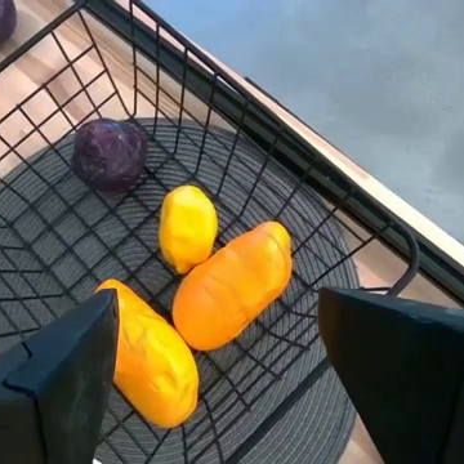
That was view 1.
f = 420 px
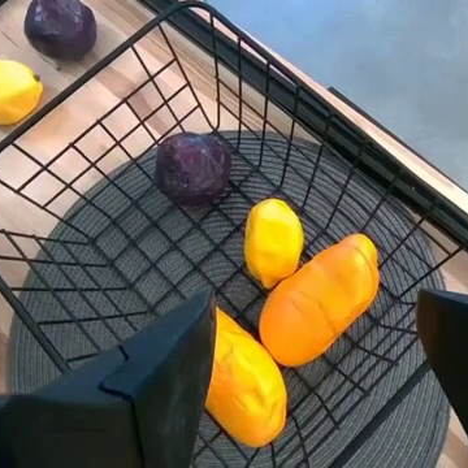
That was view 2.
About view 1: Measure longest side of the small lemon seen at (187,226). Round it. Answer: 7 cm
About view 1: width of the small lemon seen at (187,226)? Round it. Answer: 5 cm
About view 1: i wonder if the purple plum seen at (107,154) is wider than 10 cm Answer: No
